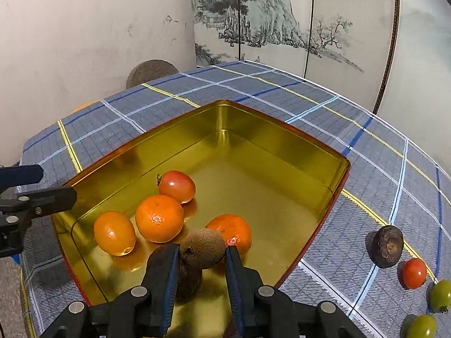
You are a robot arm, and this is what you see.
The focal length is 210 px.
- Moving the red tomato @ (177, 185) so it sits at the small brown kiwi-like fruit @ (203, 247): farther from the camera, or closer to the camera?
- Closer.
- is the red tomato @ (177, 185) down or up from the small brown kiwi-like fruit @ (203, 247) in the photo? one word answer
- Up.
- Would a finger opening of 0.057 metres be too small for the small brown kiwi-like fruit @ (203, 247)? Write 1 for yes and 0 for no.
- 0
